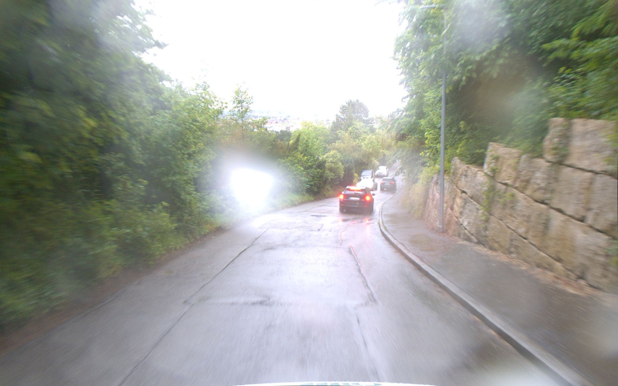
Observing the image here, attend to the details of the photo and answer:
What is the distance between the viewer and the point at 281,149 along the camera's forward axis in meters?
41.7

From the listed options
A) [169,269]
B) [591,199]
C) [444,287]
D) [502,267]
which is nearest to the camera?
[591,199]

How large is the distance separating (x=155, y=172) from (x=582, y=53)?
9.23 meters

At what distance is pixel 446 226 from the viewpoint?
597 inches

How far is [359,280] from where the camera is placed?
28.8 ft

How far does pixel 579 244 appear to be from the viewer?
24.7 ft

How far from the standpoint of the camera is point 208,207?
16694 mm

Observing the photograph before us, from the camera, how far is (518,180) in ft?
33.2

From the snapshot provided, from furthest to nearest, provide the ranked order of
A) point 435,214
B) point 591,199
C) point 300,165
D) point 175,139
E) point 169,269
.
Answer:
point 300,165 > point 435,214 > point 175,139 > point 169,269 > point 591,199

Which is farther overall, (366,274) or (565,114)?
(366,274)

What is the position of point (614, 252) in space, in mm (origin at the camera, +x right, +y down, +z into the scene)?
(3786, 755, 6551)

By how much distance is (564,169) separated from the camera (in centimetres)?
822

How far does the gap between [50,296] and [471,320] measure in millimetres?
4908

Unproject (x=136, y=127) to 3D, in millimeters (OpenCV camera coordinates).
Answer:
(-3523, -1177, 10293)

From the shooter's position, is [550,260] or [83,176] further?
[83,176]

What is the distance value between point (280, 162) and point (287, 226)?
1554 centimetres

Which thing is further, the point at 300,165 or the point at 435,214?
the point at 300,165

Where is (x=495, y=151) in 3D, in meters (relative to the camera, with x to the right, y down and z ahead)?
(4.06, -0.83, 11.63)

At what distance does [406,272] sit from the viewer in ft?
31.1

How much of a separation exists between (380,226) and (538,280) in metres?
13.7

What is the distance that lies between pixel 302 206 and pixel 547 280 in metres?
25.3

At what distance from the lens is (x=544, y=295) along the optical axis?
6.59 metres

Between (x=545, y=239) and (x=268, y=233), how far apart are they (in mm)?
10009
